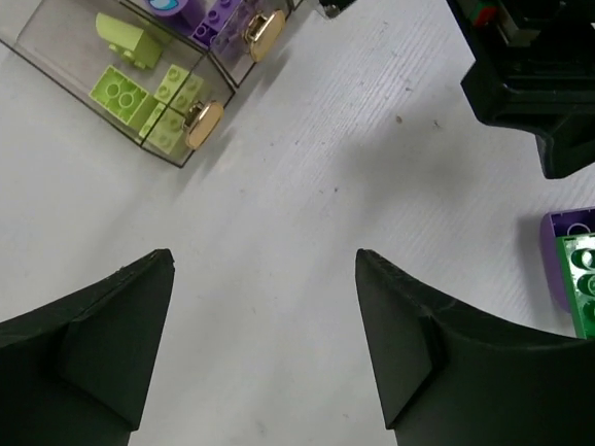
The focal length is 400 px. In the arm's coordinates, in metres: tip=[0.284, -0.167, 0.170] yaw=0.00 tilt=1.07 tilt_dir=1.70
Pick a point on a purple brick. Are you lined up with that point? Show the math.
Purple brick: pixel (558, 224)
Where the gripper would land if lowered vertically: (316, 270)
Error right in the picture ≈ 0.157 m
Error up in the picture ≈ 0.027 m
Picture right, in the arm's axes = (cos(yaw), sin(yaw)) = (cos(0.00), sin(0.00)) = (1.000, 0.000)
Picture up, in the arm's axes = (-sin(yaw), cos(yaw)) = (0.000, 1.000)
Move = error right · picture right + error up · picture up = 0.157 · (1.000, 0.000) + 0.027 · (0.000, 1.000) = (0.157, 0.027) m
Target = tip + move = (0.284, -0.167) + (0.157, 0.027) = (0.441, -0.140) m
Distance to move = √(0.157² + 0.027²) = 0.159 m
Lined up (within 0.02 m)? 0.159 ≥ 0.02, so no
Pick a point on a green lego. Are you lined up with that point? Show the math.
Green lego: pixel (121, 97)
Where the gripper would land if lowered vertically: (316, 270)
Error right in the picture ≈ -0.152 m
Error up in the picture ≈ 0.140 m
Picture right, in the arm's axes = (cos(yaw), sin(yaw)) = (cos(0.00), sin(0.00)) = (1.000, 0.000)
Picture up, in the arm's axes = (-sin(yaw), cos(yaw)) = (0.000, 1.000)
Move = error right · picture right + error up · picture up = -0.152 · (1.000, 0.000) + 0.140 · (0.000, 1.000) = (-0.152, 0.140) m
Target = tip + move = (0.284, -0.167) + (-0.152, 0.140) = (0.132, -0.027) m
Distance to move = √((-0.152)² + 0.140²) = 0.207 m
Lined up (within 0.02 m)? 0.207 ≥ 0.02, so no
